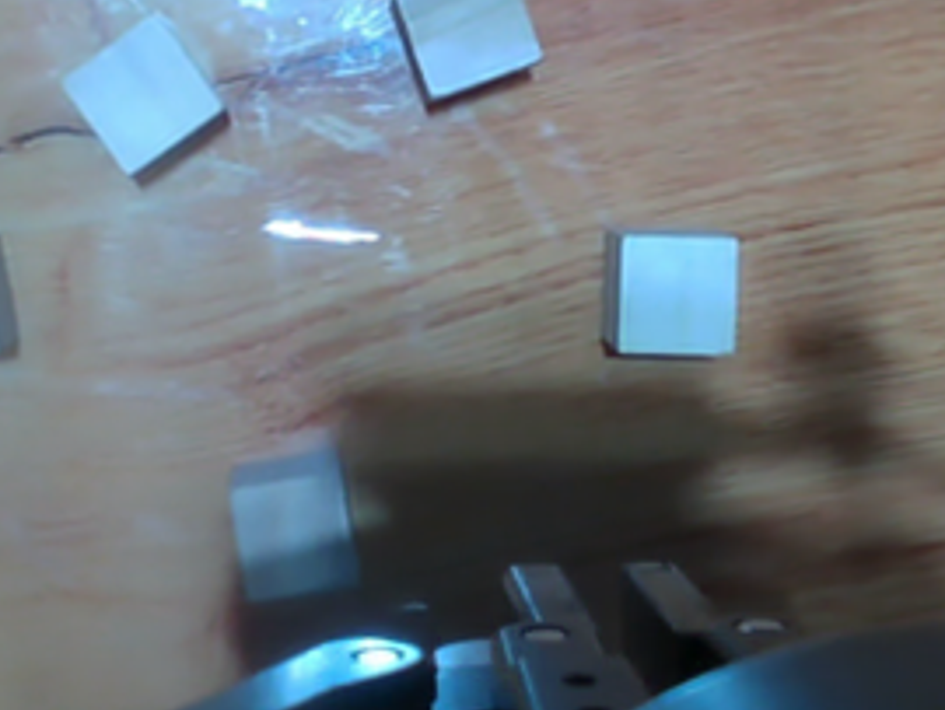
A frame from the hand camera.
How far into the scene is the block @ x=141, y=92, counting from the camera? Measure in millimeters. 393
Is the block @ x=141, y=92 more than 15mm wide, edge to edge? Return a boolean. True
